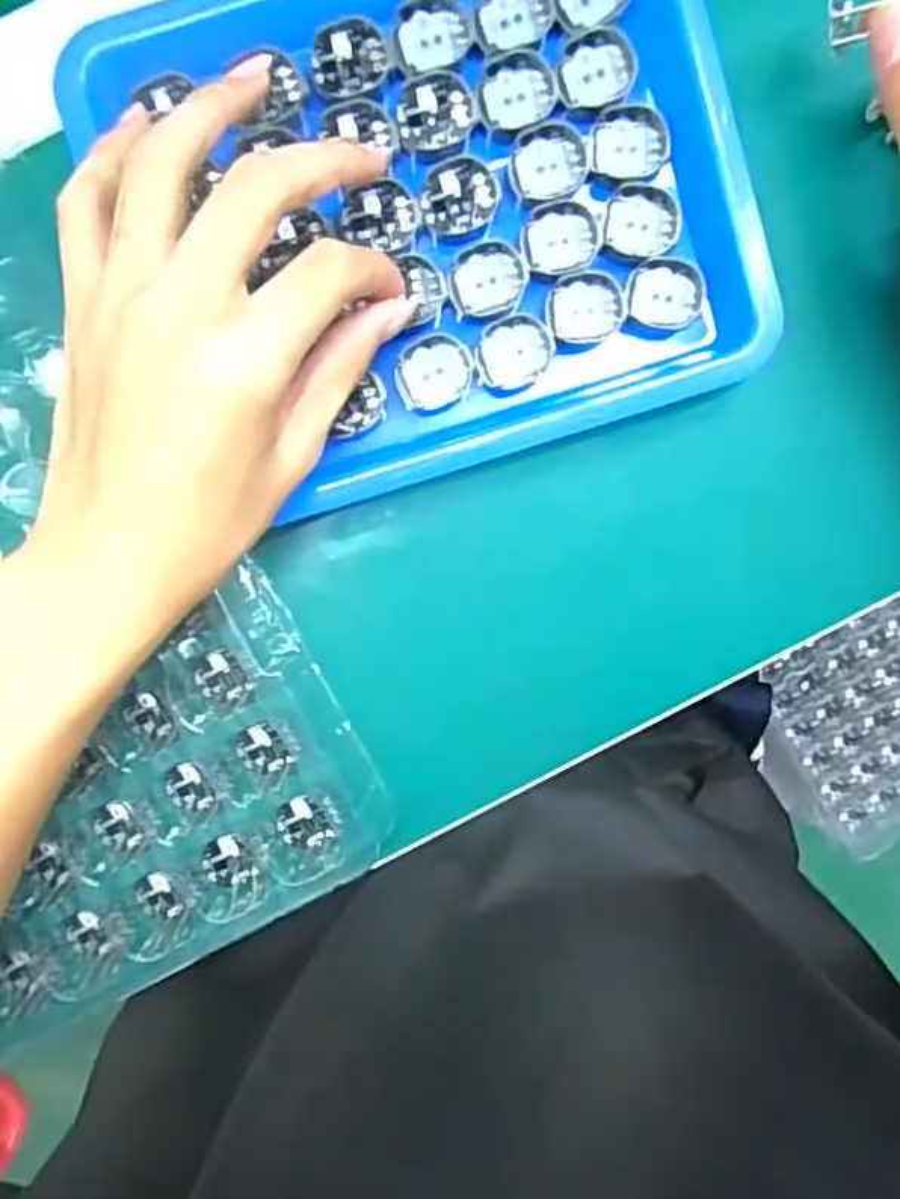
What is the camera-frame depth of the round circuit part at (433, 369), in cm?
31.2
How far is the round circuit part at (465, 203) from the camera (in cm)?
30.1
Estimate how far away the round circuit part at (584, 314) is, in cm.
31.2
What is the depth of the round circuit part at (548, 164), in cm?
30.3
